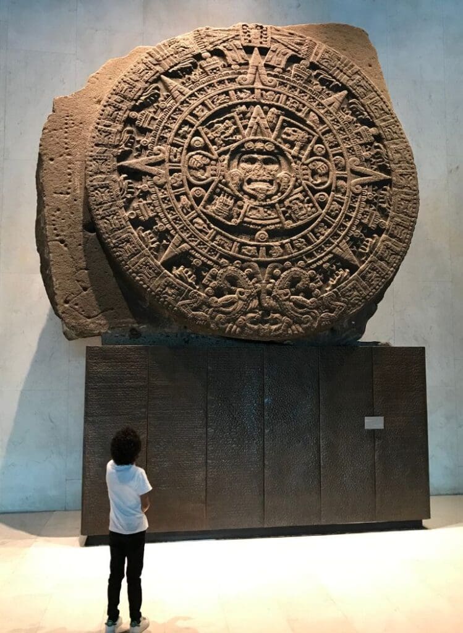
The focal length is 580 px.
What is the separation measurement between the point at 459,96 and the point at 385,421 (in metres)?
3.52

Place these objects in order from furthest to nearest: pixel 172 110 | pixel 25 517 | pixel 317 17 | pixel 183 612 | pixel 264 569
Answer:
pixel 317 17 → pixel 25 517 → pixel 172 110 → pixel 264 569 → pixel 183 612

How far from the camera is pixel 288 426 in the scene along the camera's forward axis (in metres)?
3.54

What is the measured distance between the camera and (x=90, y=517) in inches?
130

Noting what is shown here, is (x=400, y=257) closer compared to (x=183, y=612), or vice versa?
(x=183, y=612)

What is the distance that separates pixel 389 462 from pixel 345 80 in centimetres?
253

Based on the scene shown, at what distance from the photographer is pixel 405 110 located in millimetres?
5406

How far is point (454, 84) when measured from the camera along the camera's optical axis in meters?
5.50

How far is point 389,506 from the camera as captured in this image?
3.61m

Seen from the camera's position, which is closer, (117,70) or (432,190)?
(117,70)

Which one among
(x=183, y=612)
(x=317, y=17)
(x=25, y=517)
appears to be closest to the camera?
(x=183, y=612)

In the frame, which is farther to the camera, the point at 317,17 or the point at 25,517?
the point at 317,17

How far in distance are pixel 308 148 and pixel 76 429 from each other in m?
2.81

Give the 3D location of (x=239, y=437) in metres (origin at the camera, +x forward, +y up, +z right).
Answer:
(3.49, -0.73, 0.05)

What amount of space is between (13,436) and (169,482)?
1.82 metres

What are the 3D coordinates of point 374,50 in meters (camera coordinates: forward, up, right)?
(4.21, 1.93, 1.04)

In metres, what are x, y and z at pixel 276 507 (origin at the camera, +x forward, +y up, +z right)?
(3.48, -1.15, 0.27)

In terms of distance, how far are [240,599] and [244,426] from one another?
1.11 metres

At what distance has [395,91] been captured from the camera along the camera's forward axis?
17.7 feet

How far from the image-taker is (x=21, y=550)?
3342mm

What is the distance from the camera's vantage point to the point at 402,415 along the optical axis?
371 centimetres

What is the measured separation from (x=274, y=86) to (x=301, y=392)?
1986mm

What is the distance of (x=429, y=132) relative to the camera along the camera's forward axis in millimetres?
5434
